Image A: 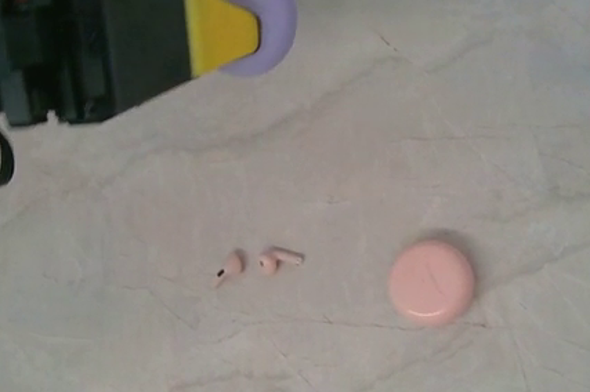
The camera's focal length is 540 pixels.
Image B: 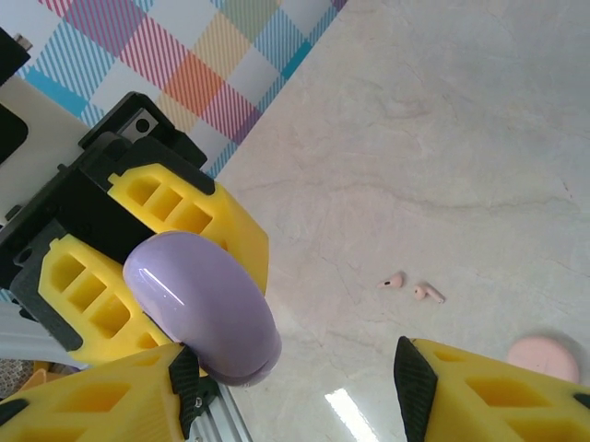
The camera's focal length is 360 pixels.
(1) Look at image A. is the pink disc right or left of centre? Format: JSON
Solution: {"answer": "right"}
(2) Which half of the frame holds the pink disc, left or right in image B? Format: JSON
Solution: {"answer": "right"}
